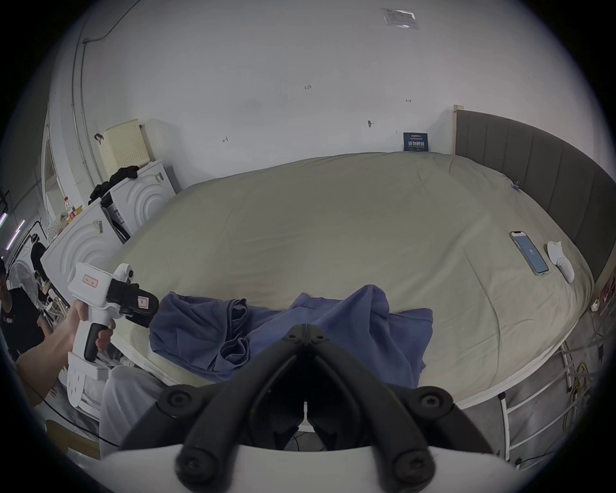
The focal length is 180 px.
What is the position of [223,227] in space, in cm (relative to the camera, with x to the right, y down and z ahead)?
(-26.1, -6.0, 52.2)

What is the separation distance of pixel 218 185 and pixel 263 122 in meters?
0.500

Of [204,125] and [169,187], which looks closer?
[204,125]

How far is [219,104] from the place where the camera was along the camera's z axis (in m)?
0.890

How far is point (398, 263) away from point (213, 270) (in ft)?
1.265

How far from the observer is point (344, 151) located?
1.046m

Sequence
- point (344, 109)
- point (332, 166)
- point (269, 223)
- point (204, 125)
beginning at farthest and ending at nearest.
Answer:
point (204, 125), point (344, 109), point (332, 166), point (269, 223)

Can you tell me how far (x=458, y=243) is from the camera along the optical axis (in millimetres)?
299

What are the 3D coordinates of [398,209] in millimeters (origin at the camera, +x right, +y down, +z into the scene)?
(233, -97, 427)

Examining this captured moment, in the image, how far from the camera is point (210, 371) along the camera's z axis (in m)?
0.184

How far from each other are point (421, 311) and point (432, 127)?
1230mm

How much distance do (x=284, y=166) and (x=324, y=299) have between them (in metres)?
0.890

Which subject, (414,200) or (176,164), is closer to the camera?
(414,200)

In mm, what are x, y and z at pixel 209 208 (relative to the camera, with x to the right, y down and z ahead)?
(-412, -161, 685)

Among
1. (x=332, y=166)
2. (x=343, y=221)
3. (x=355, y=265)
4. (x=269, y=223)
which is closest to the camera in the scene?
(x=355, y=265)

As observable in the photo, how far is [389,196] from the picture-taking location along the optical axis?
483 millimetres

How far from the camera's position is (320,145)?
1043 millimetres

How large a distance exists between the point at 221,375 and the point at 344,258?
0.279 metres

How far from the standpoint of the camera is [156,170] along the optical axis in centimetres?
100.8

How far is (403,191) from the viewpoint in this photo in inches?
19.52

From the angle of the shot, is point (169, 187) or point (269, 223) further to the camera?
point (169, 187)

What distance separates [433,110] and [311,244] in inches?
47.84

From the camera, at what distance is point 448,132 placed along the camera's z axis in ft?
2.653
